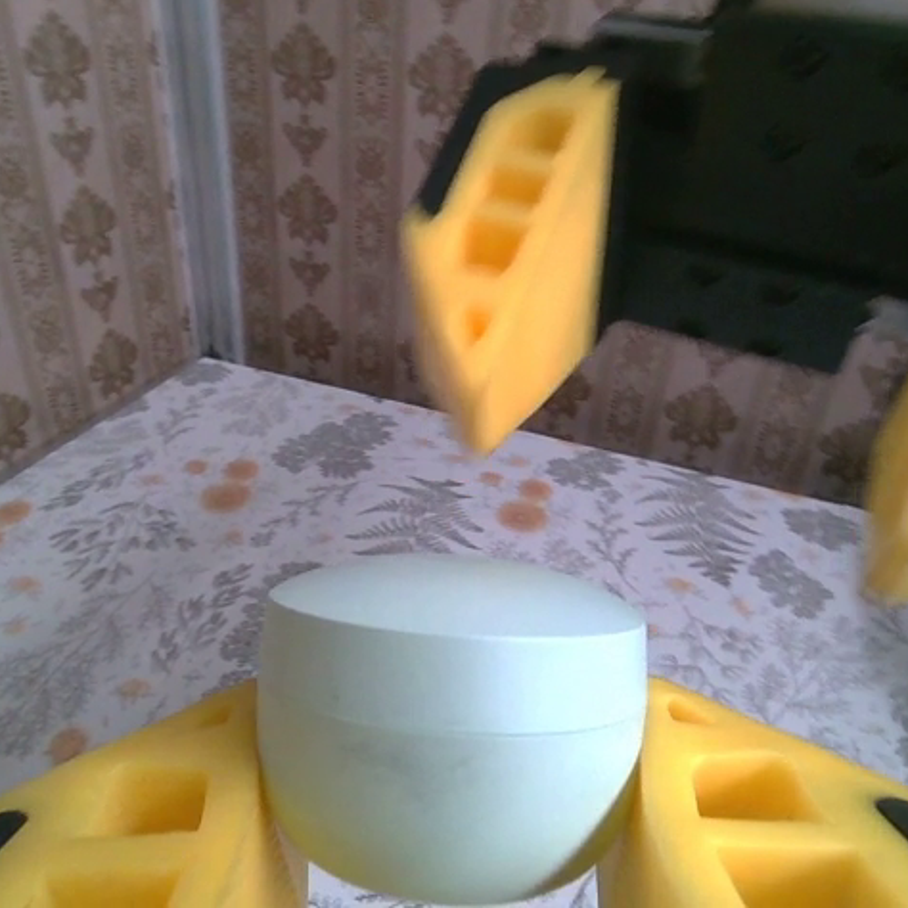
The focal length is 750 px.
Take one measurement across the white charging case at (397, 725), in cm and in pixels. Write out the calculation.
True span ≈ 3.5 cm
Edge pixels: (257, 714), (639, 745)
Apparent span = √((639 - 257)² + (745 - 714)²) = 383 px
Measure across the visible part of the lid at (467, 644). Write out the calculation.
True span ≈ 3.5 cm
Edge pixels: (261, 644), (644, 644)
Apparent span = 644 - 261 = 383 px
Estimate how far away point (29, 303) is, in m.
0.63
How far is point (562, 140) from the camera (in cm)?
12.7
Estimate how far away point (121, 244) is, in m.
0.72
